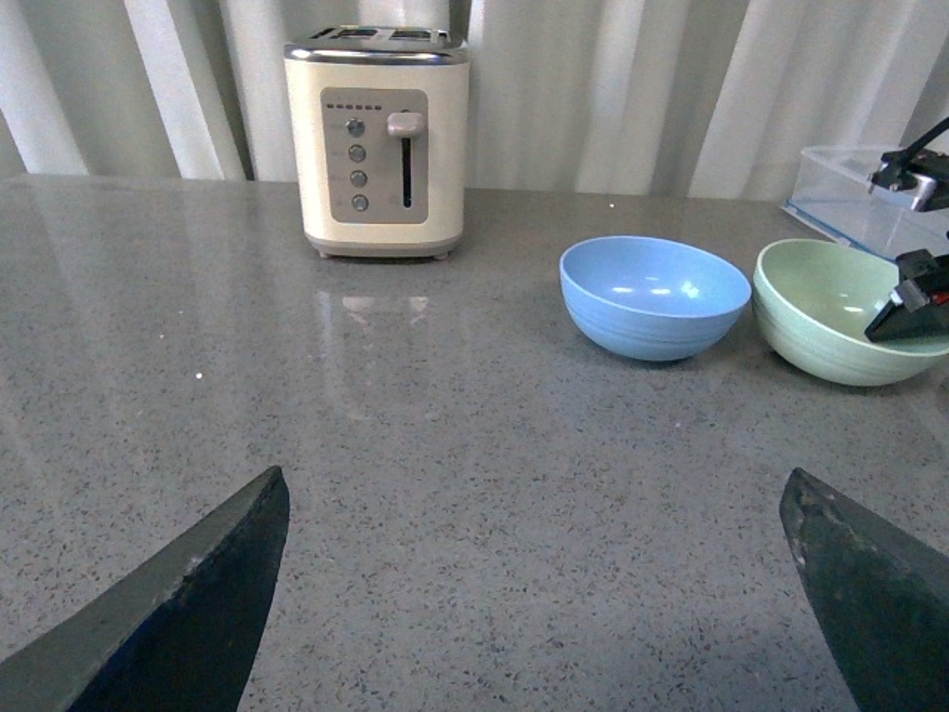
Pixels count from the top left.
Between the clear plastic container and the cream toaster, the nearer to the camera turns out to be the cream toaster.
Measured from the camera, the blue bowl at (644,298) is 49 centimeters away.
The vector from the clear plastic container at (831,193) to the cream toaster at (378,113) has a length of 53 centimeters.
